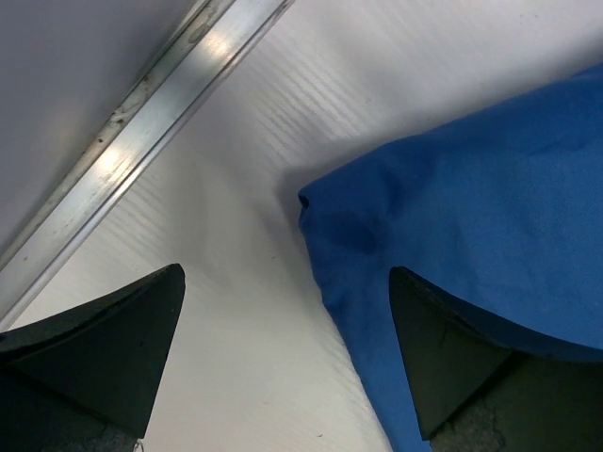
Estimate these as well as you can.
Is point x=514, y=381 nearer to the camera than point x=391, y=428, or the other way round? I'd say point x=514, y=381.
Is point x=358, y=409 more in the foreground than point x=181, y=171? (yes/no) No.
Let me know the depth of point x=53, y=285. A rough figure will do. It's roughly 7 inches from the lens.
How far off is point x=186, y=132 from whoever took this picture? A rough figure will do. 6 inches from the camera.
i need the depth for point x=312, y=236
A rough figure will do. 7 inches or so.
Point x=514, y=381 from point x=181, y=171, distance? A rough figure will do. They're about 6 inches apart.
